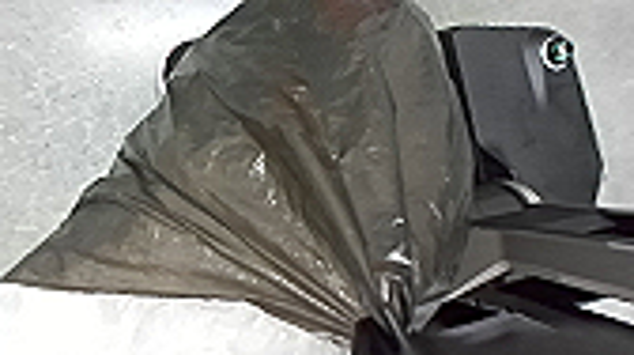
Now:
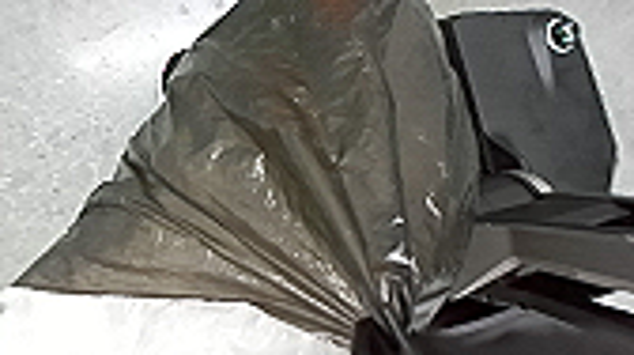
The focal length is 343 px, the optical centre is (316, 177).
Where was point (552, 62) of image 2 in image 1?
[546, 79]
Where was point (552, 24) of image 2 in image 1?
[548, 43]
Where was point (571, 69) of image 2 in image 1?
[564, 87]
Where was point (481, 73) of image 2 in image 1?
[477, 84]
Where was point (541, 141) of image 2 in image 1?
[532, 153]
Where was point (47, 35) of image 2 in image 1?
out of view
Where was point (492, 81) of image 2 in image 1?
[488, 92]
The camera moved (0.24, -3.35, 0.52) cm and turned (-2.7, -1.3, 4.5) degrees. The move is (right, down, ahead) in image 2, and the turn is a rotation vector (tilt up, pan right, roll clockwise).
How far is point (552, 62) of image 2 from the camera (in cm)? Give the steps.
Match in image 1: (546, 79)
Lens distortion: small
With the camera's turn undone = (546, 79) rotated by (2.7, 1.3, -4.5) degrees = (552, 41)
Parallax in y = 41 − 62 = -21 px
Pixels from centre = 41 − 177 = -136 px
Depth = (focal length × move down − pixels from centre × move ahead) / parallax = (343 × (-3.35) − (-136) × 0.52) / (-21) = (-1149.05 − (-70.72)) / (-21) = -1078.33 / (-21) = 51.3 cm
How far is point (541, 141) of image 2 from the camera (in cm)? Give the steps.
Match in image 1: (532, 153)
Lens distortion: small
With the camera's turn undone = (532, 153) rotated by (2.7, 1.3, -4.5) degrees = (541, 119)
Parallax in y = 119 − 141 = -22 px
Pixels from centre = 119 − 177 = -58 px
Depth = (focal length × move down − pixels from centre × move ahead) / parallax = (343 × (-3.35) − (-58) × 0.52) / (-22) = (-1149.05 − (-30.16)) / (-22) = -1118.89 / (-22) = 50.9 cm
